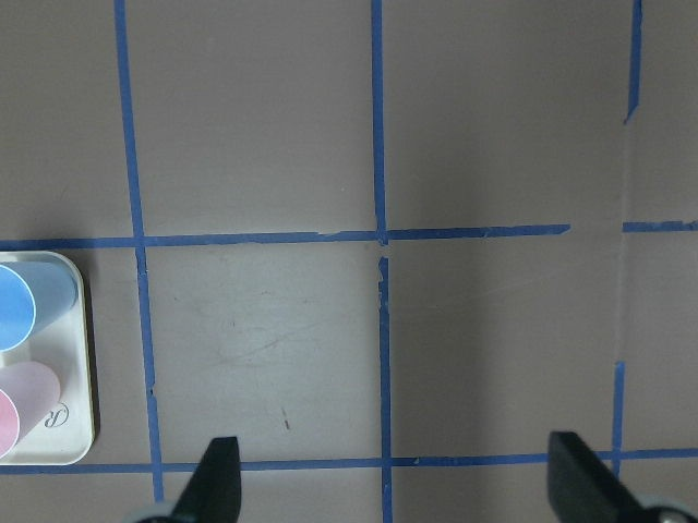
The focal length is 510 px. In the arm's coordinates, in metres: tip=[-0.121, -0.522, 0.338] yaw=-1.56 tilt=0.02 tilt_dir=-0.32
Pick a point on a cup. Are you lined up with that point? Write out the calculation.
Cup: at (37, 289)
Going straight down, the gripper lands at: (364, 289)
Offset right in the image: about -0.281 m
Offset up in the image: about 0.016 m
Image right, in the arm's axes = (cos(yaw), sin(yaw)) = (cos(-1.56), sin(-1.56)) = (0.011, -1.000)
Image up, in the arm's axes = (-sin(yaw), cos(yaw)) = (1.000, 0.011)
Move = offset right * image right + offset up * image up = -0.281 * (0.011, -1.000) + 0.016 * (1.000, 0.011) = (0.013, 0.281) m
Target = tip + move = (-0.121, -0.522) + (0.013, 0.281) = (-0.108, -0.241) m
Length of the move = sqrt(0.013^2 + 0.281^2) = 0.281 m
Lined up (within 0.02 m)? 0.281 >= 0.02, so no
